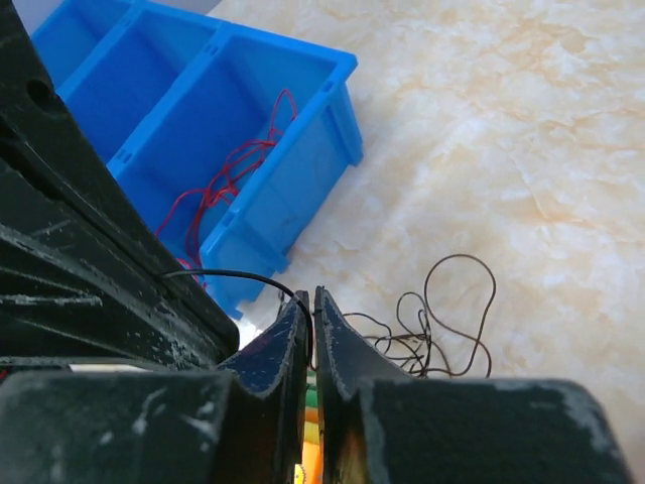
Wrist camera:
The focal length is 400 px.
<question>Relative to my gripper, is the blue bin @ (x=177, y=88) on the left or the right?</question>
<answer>From the hand's current position, the blue bin @ (x=177, y=88) is to the left.</answer>
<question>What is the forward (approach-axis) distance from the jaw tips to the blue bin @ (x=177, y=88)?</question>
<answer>Depth-wise, along the approach, the blue bin @ (x=177, y=88) lies in front of the fingers by 27.7 cm.</answer>
